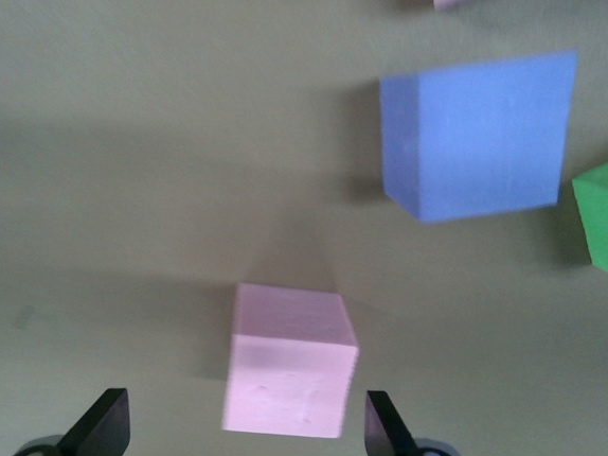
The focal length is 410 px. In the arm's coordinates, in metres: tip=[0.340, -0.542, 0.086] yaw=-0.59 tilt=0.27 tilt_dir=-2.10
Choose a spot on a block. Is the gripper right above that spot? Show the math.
Block: pixel (293, 342)
Where the gripper would land: (249, 362)
Offset right in the image ≈ 0.021 m
Offset up in the image ≈ 0.013 m
Image right, in the arm's axes = (cos(yaw), sin(yaw)) = (cos(-0.59), sin(-0.59)) = (0.831, -0.556)
Image up, in the arm's axes = (-sin(yaw), cos(yaw)) = (0.556, 0.831)
Move = offset right × image right + offset up × image up = 0.021 × (0.831, -0.556) + 0.013 × (0.556, 0.831) = (0.025, -0.001) m
Target = tip + move = (0.340, -0.542) + (0.025, -0.001) = (0.365, -0.543) m
Distance to move = √(0.025² + (-0.001)²) = 0.025 m
Lined up (within 0.02 m)? 0.025 ≥ 0.02, so no
